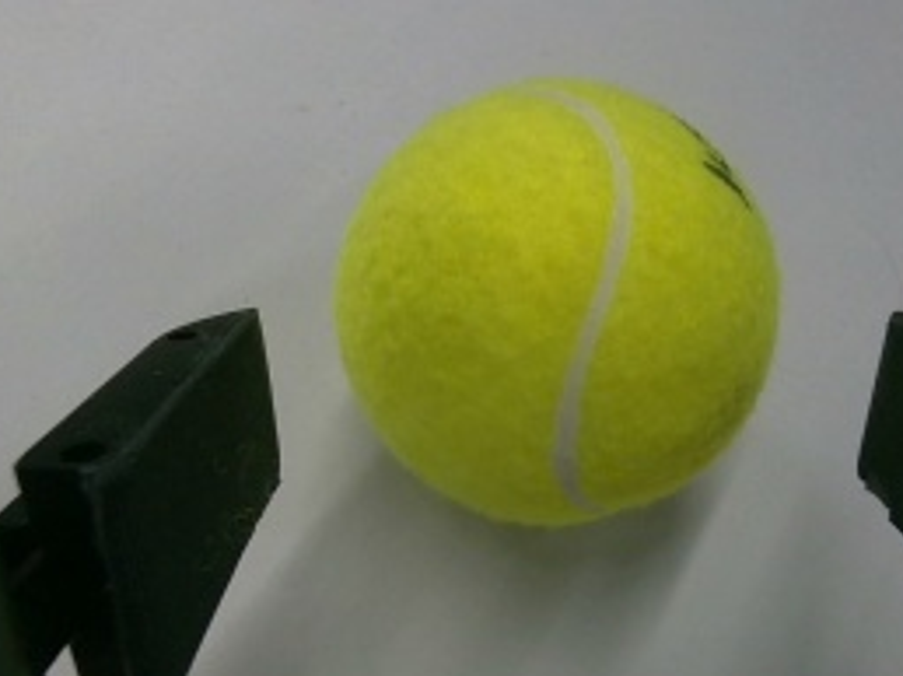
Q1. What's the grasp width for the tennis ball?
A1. Around 60 mm.

